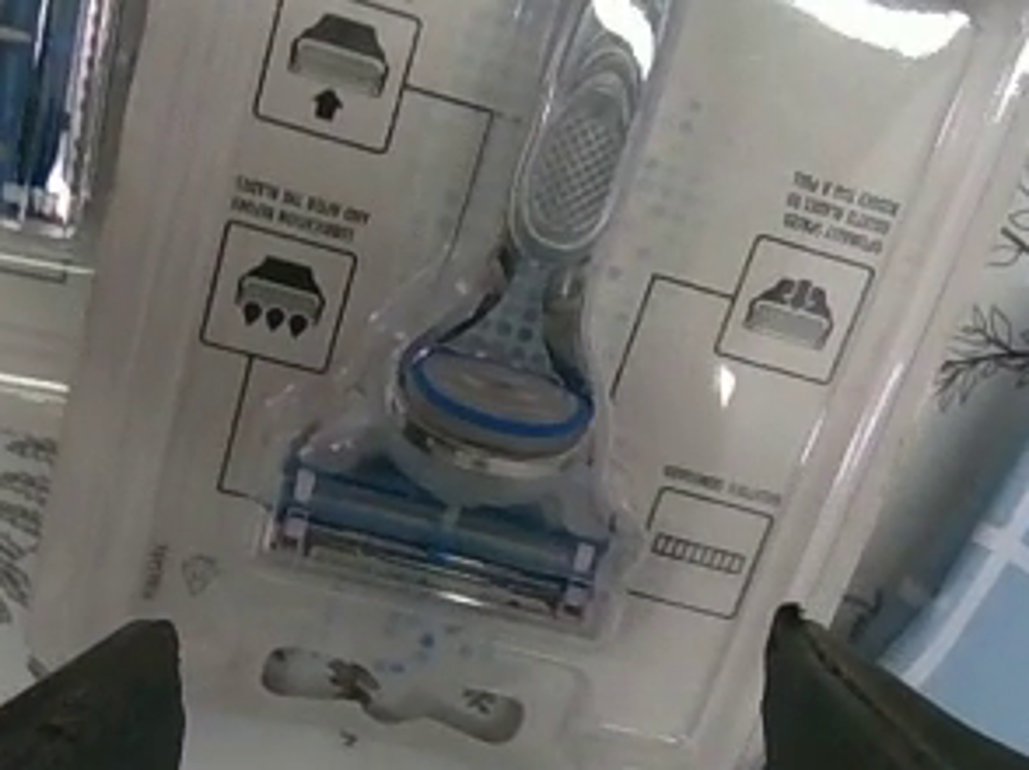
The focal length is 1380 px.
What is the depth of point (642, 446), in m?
0.178
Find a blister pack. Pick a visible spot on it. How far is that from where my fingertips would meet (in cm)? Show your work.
Where the fingertips would meet: pixel (471, 654), depth: about 14.9 cm
Blister pack: pixel (610, 8), depth: about 14.5 cm
Ahead = object depth - fingertip depth = 14.5 - 14.9 = -0.4 cm
Right of the fingertips: about 1.5 cm
Down from the fingertips: about -6.9 cm
Distance = sqrt(ahead^2 + right^2 + down^2) = sqrt((-0.4)^2 + 1.5^2 + (-6.9)^2) = 7.1 cm
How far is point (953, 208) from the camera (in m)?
0.171
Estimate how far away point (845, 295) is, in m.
0.171
